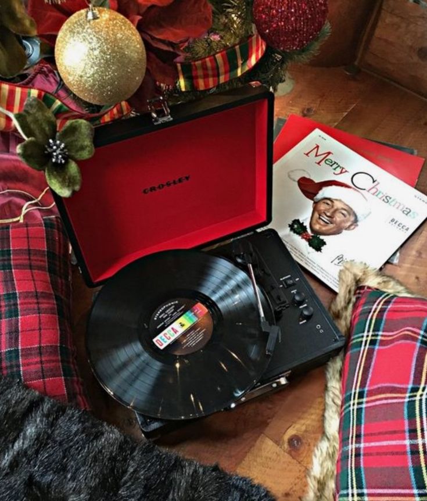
Depth reading at the black turntable case in centimetres? Just the number.
147
Depth reading at the gold bauble in centimetres? Just the number.
114
Depth reading at the black vinyl record in centimetres? Just the number.
133
Depth reading at the plaid ribbon seen at x=221, y=65 in centimetres? Just the number.
131
